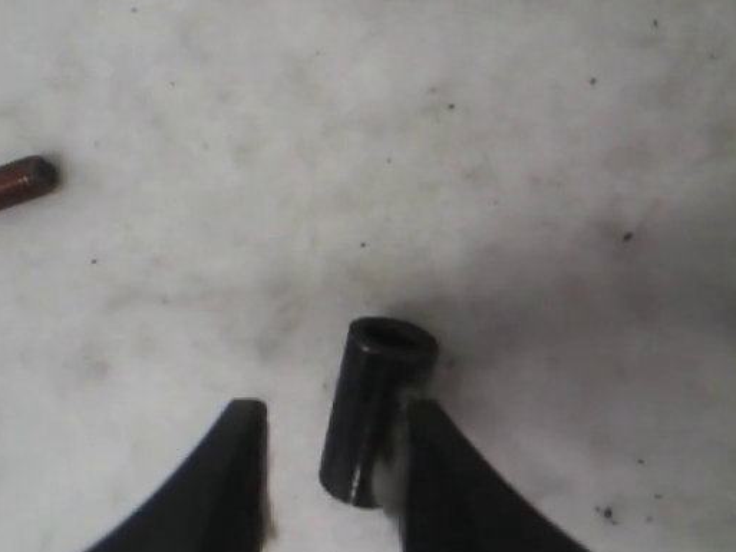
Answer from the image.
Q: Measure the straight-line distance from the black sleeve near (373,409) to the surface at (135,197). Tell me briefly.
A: Just about 2.9 inches.
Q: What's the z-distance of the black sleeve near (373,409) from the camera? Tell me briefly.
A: Estimated at 5.2 inches.
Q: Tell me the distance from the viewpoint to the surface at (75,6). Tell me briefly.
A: Approximately 5.9 inches.
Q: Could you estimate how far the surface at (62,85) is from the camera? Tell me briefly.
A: Somewhere near 6.2 inches.
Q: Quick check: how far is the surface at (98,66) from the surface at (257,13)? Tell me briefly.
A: Approximately 1.6 inches.
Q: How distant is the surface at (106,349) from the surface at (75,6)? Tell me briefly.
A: Around 3.1 inches, point to point.
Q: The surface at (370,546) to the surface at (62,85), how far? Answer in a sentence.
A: It comes to 4.9 inches.
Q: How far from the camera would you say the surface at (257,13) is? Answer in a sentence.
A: Its depth is about 5.4 inches.
